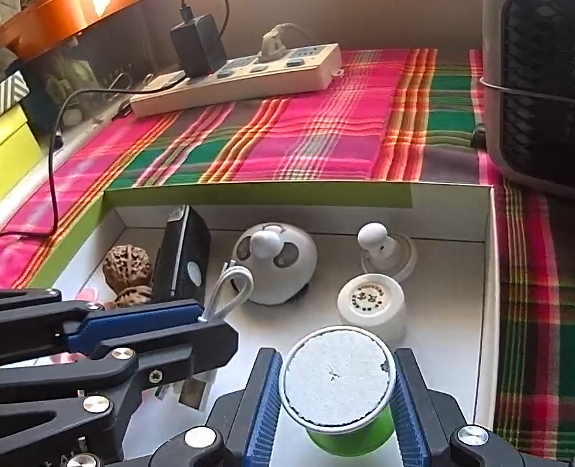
Operator: Which sits closer to the camera, the spot at 360,160 or the spot at 338,64, in this frame?
Robot: The spot at 360,160
Operator: Could you estimate how far the spot at 159,274 is from the camera? Roughly is fine.
Robot: 188 mm
Operator: what is distance of the spot at 480,205 to the camera
Roughly is fine.
Robot: 163 mm
Operator: the camera and the spot at 170,413 more than 64 mm apart?
Robot: Yes
Operator: Quick one: depth of the spot at 514,200? Roughly is fine.
Robot: 195 mm
Operator: How far is the spot at 170,413 from the spot at 338,64? Roughly is fine.
Robot: 360 mm
Operator: how far is it the spot at 63,283 to the spot at 514,200
Roughly is fine.
Robot: 272 mm
Operator: What distance separates the spot at 63,283 from the camera? Roughly is fine.
Robot: 225 mm
